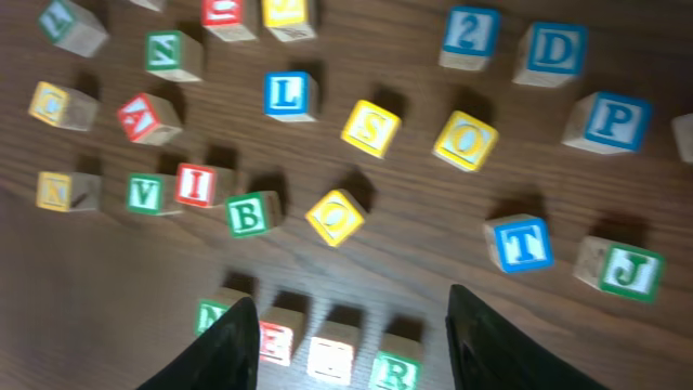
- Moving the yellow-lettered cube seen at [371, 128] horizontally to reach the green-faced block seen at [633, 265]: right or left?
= right
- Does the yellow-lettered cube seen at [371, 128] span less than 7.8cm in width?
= yes
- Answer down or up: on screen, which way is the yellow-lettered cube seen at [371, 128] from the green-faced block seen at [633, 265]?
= up
